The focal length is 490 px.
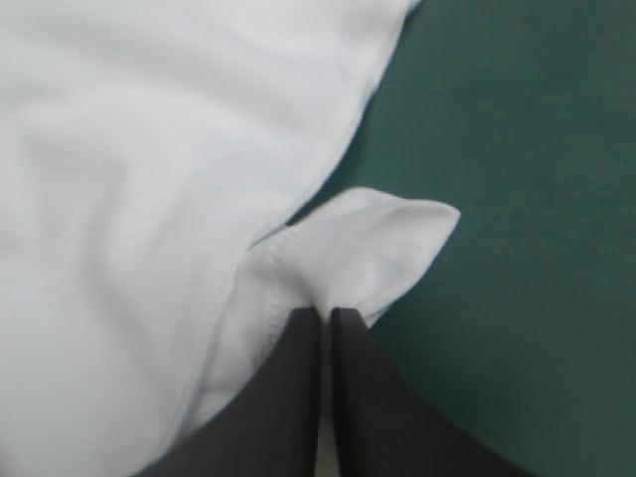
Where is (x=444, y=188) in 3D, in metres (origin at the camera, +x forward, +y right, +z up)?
(0.188, 0.049, 0.010)

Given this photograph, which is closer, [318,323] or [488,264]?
[318,323]

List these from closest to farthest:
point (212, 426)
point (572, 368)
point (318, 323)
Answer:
point (212, 426) < point (318, 323) < point (572, 368)

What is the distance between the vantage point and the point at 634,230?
0.585 ft

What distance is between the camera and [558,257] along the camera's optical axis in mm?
180

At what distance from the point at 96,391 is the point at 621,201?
20.2cm

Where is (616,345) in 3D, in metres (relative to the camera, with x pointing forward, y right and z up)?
(0.175, 0.106, -0.046)

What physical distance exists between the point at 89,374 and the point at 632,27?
0.24 m

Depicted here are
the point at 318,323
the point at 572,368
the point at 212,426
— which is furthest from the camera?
the point at 572,368

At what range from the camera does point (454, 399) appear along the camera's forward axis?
0.18 metres

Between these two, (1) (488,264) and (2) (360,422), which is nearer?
(2) (360,422)

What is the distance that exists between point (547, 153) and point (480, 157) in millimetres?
24

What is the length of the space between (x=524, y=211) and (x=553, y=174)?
1.7cm

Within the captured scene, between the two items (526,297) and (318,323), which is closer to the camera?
(318,323)

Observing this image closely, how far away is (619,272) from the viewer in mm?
177

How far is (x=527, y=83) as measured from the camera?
0.19 m

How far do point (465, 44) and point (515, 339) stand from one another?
0.11 m

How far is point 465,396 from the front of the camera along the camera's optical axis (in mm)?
178

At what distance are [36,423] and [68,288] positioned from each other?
0.05 metres

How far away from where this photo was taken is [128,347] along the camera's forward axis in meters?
0.18

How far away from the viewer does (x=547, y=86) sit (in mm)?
188

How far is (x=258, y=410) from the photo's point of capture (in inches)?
2.99

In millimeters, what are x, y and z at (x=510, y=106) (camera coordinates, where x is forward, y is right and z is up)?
(188, 74, 41)
